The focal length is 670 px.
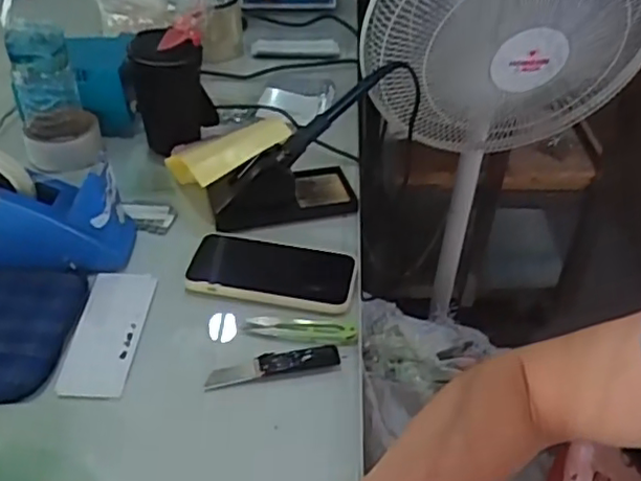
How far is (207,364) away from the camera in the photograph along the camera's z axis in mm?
580

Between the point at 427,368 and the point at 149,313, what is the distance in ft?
2.127

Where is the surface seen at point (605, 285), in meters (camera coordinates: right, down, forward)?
(0.743, 0.119, 1.751)

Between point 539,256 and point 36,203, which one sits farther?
point 539,256

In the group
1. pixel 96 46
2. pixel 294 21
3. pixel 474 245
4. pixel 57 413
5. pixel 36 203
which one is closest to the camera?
pixel 57 413

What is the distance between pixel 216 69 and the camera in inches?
41.08

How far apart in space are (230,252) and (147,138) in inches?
10.51

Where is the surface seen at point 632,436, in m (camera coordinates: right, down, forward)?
(0.183, 0.116, 0.396)

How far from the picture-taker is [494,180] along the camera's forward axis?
1512 millimetres

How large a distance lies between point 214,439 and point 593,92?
0.782 m

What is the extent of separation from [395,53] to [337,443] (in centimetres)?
59.1

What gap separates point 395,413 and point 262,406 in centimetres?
54.5

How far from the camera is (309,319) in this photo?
0.627m

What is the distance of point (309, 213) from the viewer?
2.486 feet

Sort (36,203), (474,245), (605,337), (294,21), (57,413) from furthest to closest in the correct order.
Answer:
(474,245) > (294,21) > (36,203) > (57,413) > (605,337)

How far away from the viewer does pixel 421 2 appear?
874mm

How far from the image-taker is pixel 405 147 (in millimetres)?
1316

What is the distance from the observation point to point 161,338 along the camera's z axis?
0.598 m

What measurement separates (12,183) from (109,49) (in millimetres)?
276

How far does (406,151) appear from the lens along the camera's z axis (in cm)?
132.6

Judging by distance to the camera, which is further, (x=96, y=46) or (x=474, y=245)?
(x=474, y=245)

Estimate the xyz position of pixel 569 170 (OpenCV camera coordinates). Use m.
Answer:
(0.582, -0.163, 1.574)

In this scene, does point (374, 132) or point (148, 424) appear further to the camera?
point (374, 132)
